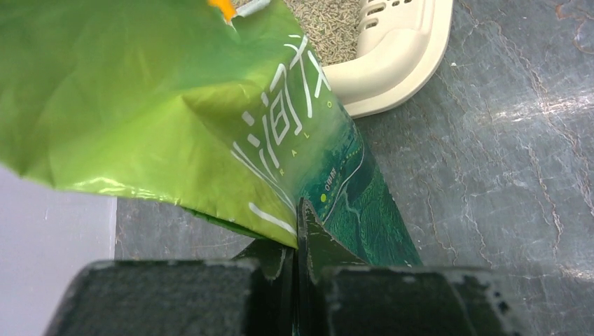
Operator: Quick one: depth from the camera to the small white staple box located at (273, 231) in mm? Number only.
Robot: Not in this picture
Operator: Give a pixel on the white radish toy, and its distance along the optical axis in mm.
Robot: Can't see any white radish toy
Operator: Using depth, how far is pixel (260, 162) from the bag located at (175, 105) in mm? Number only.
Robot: 33
